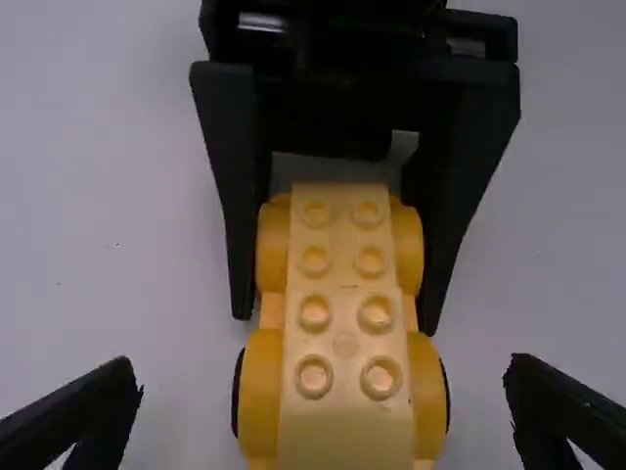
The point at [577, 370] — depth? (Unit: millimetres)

It's roughly 138 millimetres from the lens.

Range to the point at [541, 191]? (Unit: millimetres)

I'd say 180 millimetres.

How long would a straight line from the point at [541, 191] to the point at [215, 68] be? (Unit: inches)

My estimate is 6.1 inches.

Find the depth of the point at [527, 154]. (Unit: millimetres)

Looks like 192 millimetres.

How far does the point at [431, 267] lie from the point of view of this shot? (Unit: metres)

I'd estimate 0.126 metres.

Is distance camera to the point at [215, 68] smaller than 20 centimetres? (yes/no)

yes

